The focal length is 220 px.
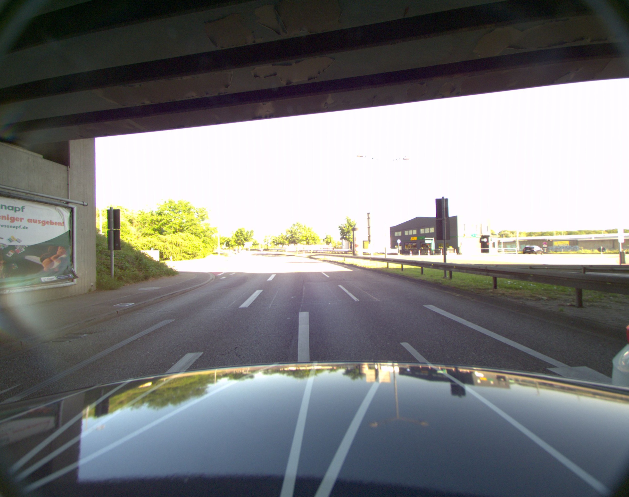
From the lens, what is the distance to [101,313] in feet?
19.8

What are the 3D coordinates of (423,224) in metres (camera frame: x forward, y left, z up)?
(48.18, -23.49, 5.78)

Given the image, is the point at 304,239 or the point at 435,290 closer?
the point at 435,290

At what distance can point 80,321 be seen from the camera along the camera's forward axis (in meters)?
5.43

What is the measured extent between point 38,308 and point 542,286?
44.0 feet

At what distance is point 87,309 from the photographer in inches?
254

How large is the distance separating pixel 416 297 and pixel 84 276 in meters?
11.7

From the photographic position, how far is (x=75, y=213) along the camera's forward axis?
25.6ft

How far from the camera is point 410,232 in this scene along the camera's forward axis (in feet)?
169

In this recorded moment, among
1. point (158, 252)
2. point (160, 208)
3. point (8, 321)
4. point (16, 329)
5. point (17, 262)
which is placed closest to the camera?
point (16, 329)

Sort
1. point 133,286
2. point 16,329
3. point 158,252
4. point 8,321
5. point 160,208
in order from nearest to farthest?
point 16,329 < point 8,321 < point 133,286 < point 158,252 < point 160,208

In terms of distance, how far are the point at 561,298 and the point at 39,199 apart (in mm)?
14759

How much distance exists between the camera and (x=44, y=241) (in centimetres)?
681

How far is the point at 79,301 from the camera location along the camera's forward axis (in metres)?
7.46

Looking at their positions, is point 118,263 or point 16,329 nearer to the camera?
point 16,329

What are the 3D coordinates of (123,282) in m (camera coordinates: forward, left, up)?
(10.01, 8.70, -1.44)

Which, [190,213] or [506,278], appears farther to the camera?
[190,213]

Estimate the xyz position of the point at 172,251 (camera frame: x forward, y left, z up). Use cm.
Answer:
(4178, 2712, -10)

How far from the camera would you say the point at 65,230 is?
24.1 feet

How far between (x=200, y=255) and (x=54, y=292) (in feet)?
142

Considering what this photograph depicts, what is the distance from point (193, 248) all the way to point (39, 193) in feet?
137

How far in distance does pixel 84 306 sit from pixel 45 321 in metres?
1.43

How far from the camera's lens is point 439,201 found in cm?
950
